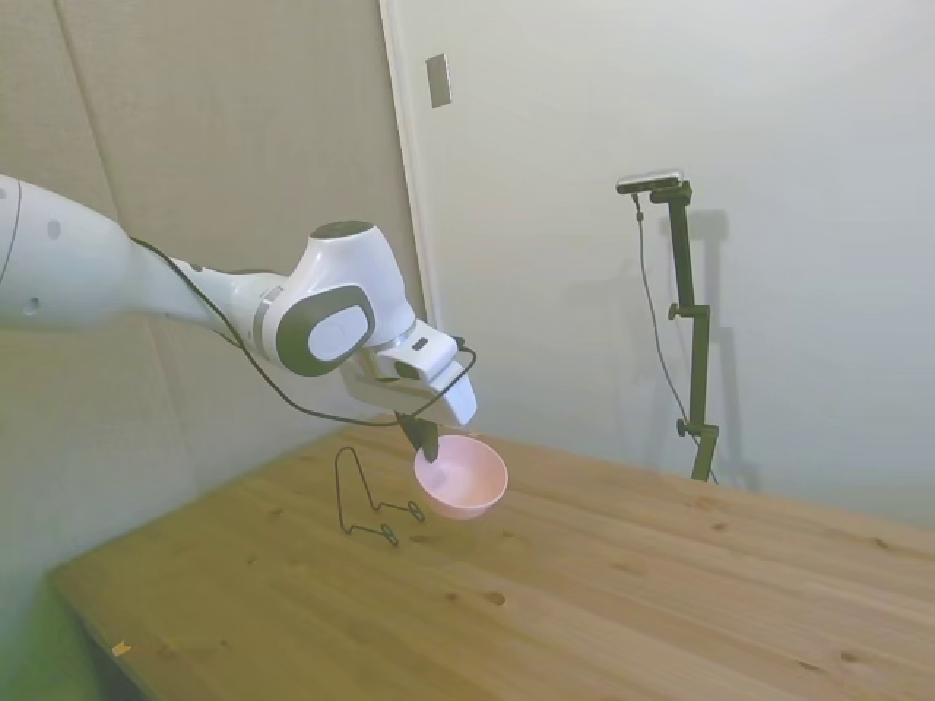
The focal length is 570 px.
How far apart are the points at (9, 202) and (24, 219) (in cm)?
1.4
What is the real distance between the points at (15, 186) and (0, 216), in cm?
3.1
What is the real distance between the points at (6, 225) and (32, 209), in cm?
2.1
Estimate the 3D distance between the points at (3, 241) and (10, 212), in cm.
2.1
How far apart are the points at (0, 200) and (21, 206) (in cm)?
1.1
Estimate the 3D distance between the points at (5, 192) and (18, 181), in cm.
2.0
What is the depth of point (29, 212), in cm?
38.8
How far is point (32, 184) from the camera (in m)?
0.41
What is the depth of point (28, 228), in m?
0.39
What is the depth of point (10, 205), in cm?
38.2
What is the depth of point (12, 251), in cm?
37.8
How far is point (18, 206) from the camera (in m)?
0.39
